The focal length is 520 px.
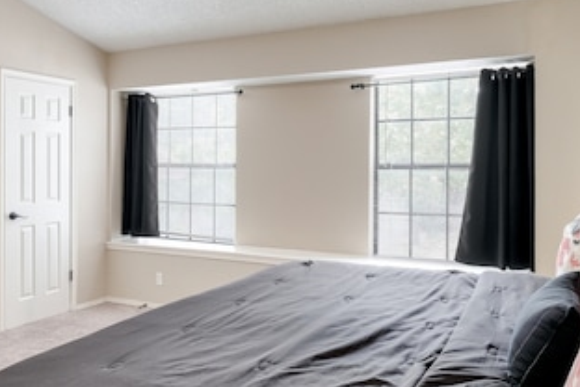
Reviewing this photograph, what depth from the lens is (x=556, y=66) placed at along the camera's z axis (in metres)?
3.37

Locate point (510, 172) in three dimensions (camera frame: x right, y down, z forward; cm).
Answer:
(157, -16, 361)

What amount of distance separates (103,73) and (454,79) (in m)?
3.40

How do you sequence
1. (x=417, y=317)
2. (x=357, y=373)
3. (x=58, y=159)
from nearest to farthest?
(x=357, y=373) → (x=417, y=317) → (x=58, y=159)

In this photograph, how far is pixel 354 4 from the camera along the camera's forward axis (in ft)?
12.2

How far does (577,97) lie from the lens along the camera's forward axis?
332cm

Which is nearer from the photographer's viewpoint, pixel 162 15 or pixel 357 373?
pixel 357 373

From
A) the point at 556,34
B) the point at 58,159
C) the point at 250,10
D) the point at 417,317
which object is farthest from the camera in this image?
the point at 58,159

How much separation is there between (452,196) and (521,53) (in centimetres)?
120

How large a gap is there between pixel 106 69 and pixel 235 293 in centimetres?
367

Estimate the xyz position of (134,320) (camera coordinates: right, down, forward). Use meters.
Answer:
(-0.59, 0.48, 2.00)

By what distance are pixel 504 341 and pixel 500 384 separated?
1.09 feet

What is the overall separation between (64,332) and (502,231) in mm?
3531

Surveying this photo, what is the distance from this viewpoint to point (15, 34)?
14.2 ft

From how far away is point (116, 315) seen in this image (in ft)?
15.7

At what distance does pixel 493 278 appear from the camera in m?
2.46

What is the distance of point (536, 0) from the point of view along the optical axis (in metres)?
3.40

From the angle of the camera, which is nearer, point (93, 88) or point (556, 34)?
point (556, 34)

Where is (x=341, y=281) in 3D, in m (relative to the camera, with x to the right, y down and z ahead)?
(0.26, 0.44, 2.59)

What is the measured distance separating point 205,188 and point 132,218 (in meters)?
0.85

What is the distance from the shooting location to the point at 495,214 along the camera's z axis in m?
3.72

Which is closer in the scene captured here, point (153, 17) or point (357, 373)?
point (357, 373)

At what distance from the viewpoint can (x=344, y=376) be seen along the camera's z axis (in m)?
1.48
